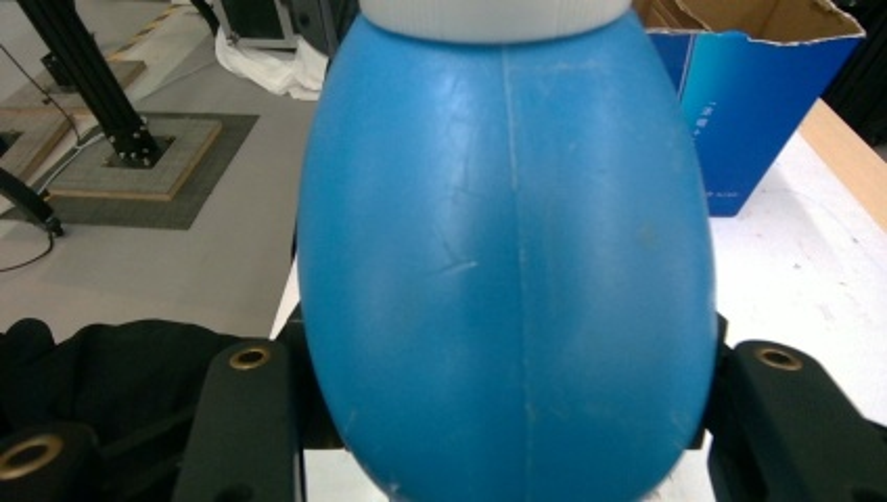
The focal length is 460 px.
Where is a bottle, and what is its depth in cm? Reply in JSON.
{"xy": [507, 277], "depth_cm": 5.6}
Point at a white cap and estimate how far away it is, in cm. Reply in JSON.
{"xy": [484, 21], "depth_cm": 5.5}
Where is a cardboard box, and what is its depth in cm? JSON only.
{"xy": [752, 53], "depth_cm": 29.1}
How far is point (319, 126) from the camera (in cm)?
6.6
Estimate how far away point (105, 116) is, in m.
1.37
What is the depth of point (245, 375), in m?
0.07
